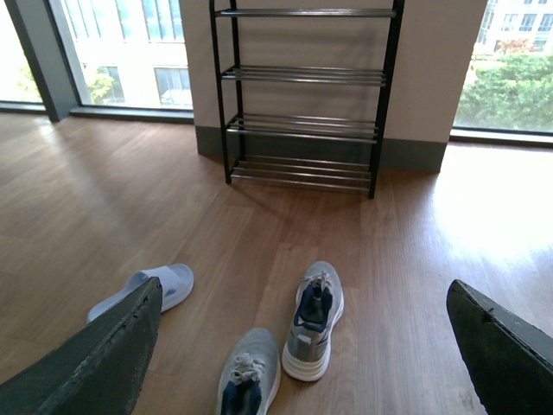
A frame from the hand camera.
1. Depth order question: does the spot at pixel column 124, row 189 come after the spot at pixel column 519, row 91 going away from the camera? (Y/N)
N
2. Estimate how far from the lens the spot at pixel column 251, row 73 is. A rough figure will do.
About 4 feet
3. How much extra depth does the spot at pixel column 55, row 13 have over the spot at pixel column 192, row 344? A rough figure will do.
About 3 feet
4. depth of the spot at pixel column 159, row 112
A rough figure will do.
About 6 feet
